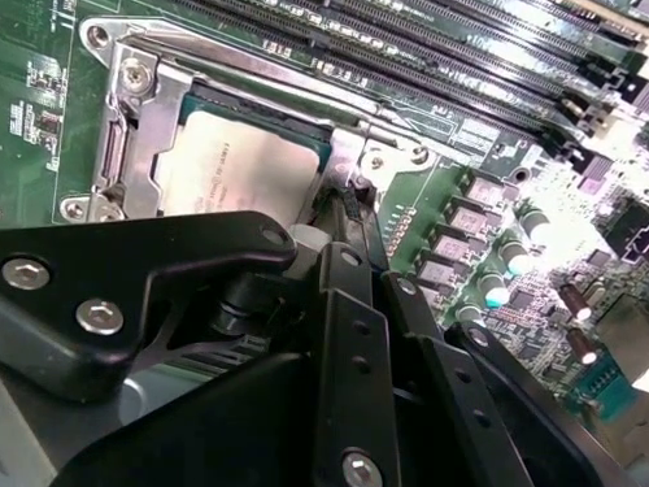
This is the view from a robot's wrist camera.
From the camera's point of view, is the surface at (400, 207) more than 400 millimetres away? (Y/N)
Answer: N.
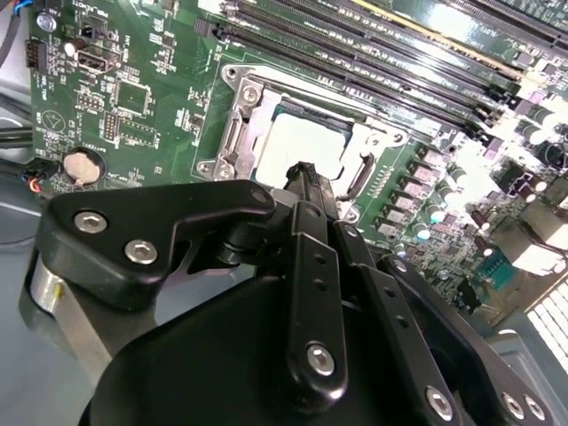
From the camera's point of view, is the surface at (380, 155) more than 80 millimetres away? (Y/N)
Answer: Y.
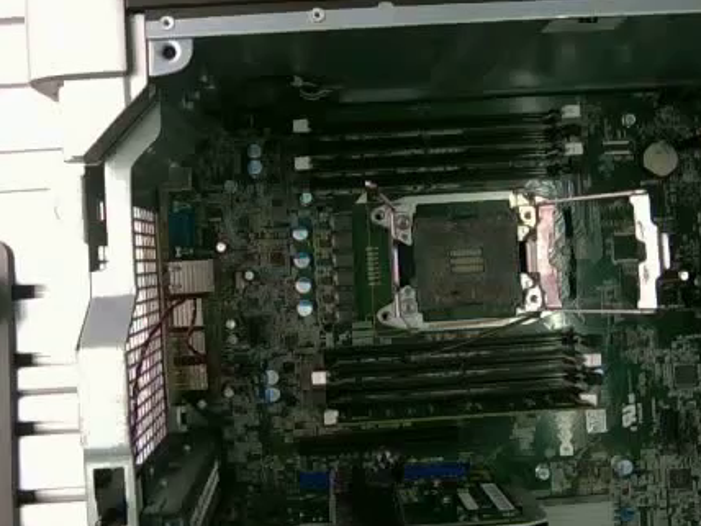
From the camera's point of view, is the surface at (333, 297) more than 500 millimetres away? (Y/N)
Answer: N.
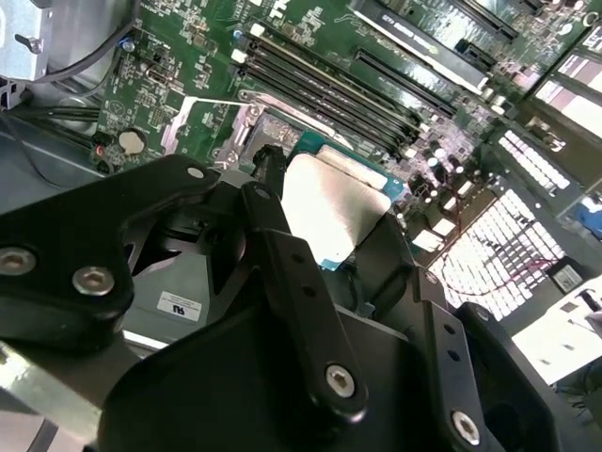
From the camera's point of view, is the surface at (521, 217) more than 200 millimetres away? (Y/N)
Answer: Y.
